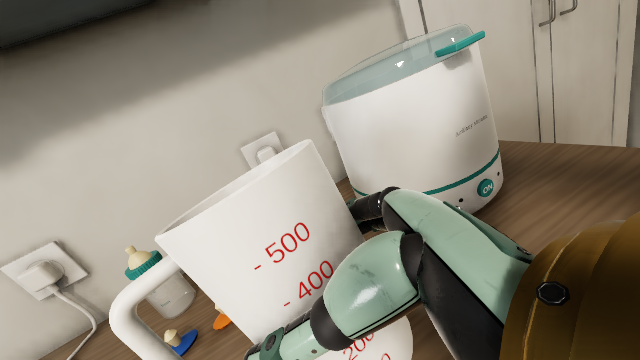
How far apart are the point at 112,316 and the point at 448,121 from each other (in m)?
0.314

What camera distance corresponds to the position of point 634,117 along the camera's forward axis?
3.433 ft

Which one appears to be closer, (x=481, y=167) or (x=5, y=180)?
(x=481, y=167)

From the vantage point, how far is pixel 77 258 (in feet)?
1.414

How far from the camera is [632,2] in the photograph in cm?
86.7

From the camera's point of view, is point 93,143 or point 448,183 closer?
point 448,183

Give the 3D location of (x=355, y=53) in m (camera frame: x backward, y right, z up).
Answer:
(-0.540, 0.083, 0.295)

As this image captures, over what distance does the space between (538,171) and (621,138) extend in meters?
1.294

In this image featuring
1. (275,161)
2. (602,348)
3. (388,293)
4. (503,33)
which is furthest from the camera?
(503,33)

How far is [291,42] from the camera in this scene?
0.485m

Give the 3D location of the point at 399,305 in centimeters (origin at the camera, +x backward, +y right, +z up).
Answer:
(-7.0, 2.4, -3.8)

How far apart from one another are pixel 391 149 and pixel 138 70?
0.450 m

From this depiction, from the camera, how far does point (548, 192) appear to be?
0.293 metres

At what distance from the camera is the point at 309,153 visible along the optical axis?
0.106 m

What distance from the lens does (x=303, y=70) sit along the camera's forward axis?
1.659 ft

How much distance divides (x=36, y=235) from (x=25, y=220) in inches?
1.19

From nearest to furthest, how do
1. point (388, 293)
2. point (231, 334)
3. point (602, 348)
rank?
1. point (602, 348)
2. point (388, 293)
3. point (231, 334)

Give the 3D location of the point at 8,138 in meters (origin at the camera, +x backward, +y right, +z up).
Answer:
(-0.366, -0.492, 0.066)

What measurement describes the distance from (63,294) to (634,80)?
6.633 feet

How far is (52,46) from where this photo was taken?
36.1 centimetres

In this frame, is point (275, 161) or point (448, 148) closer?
point (275, 161)

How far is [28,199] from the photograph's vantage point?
38.9 cm

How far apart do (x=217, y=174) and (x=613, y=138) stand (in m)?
1.621
